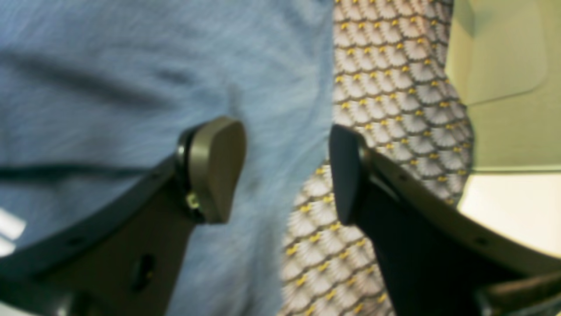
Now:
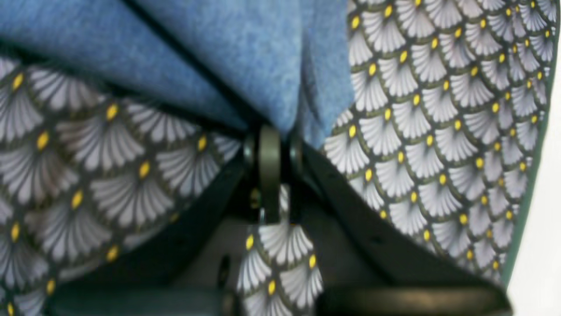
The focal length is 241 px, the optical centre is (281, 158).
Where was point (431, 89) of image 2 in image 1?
[340, 286]
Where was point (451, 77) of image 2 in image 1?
[355, 275]
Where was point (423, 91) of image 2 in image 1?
[334, 289]
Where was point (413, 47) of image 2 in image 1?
[329, 260]
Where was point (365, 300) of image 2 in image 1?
on the gripper
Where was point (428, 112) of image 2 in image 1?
[337, 303]
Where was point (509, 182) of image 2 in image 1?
out of view
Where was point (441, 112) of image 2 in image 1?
[346, 301]
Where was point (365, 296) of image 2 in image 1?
on the gripper
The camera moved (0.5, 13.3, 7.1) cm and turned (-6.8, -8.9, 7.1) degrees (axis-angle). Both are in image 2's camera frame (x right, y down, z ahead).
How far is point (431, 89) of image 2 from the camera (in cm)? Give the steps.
Same point in image 1: (340, 286)
Lens distortion: small
Without the rotation = (340, 286) rotated by (6.8, 8.9, -7.1) degrees = (391, 247)
Parallax in y = 247 - 89 = 158 px
Pixels from centre = 247 - 158 = 89 px
Depth = (focal length * move down - pixels from centre * move ahead) / parallax = (241 * 13.3 - 89 * 7.1) / 158 = (3205.3 - 631.9) / 158 = 2573.4 / 158 = 16.3 cm
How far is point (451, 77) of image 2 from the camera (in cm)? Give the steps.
Same point in image 1: (355, 275)
Lens distortion: small
Without the rotation = (355, 275) rotated by (6.8, 8.9, -7.1) degrees = (406, 235)
Parallax in y = 235 - 77 = 158 px
Pixels from centre = 235 - 158 = 77 px
Depth = (focal length * move down - pixels from centre * move ahead) / parallax = (241 * 13.3 - 77 * 7.1) / 158 = (3205.3 - 546.7) / 158 = 2658.6 / 158 = 16.8 cm
